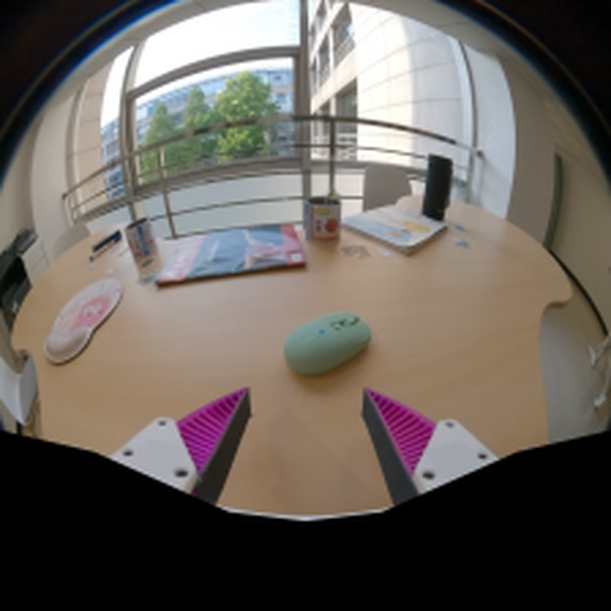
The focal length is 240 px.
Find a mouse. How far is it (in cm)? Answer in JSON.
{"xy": [323, 345], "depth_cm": 23.2}
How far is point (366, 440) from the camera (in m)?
0.181
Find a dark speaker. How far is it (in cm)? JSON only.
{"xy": [437, 186], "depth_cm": 57.0}
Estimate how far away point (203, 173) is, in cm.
150.3
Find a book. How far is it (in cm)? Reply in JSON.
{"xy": [252, 249], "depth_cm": 44.8}
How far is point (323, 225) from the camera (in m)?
0.443
